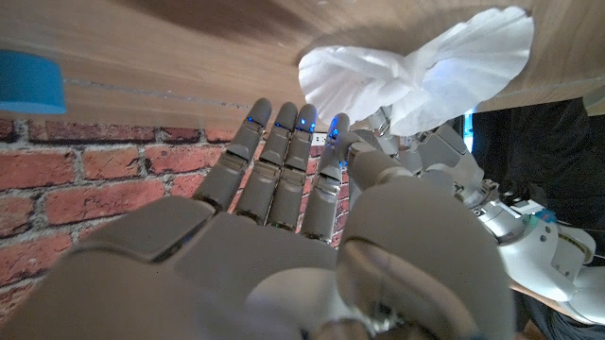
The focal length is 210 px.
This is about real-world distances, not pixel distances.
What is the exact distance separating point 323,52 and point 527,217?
308 millimetres

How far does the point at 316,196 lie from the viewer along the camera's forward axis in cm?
11.2

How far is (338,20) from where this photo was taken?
0.139m

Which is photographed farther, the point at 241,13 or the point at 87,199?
the point at 87,199

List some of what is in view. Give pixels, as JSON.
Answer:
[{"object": "crumpled white filter", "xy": [416, 75]}]

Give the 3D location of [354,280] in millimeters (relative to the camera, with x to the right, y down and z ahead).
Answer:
(14, 24, 53)

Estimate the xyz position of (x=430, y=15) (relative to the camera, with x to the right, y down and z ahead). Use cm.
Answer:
(8.8, -9.8, 14.0)

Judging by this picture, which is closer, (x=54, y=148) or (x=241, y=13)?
(x=241, y=13)

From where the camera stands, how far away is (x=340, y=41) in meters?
0.163

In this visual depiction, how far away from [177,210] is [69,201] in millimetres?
485

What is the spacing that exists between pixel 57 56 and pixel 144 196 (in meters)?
0.355

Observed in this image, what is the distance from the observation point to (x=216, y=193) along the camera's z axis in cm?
9.3

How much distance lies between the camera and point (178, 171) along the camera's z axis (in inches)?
19.90

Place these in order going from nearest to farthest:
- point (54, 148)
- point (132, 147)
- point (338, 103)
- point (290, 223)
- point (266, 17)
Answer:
point (290, 223) → point (266, 17) → point (338, 103) → point (54, 148) → point (132, 147)

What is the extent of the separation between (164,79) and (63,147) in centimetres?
32.2

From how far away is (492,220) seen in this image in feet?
0.875

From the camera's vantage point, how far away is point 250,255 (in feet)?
0.205

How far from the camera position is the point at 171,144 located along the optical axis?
49.4cm
